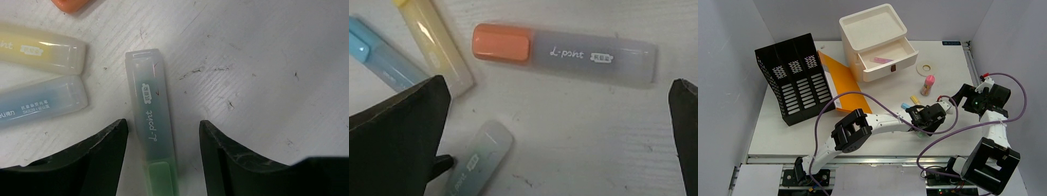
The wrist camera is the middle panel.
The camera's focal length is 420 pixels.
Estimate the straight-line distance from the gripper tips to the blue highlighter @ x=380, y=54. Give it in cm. Roughly 20.5 cm.
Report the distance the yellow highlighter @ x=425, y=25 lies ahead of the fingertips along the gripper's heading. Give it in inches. Roughly 4.2 in.
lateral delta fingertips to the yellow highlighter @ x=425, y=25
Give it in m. Left 0.097 m.
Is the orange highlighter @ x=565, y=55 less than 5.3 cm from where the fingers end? No.
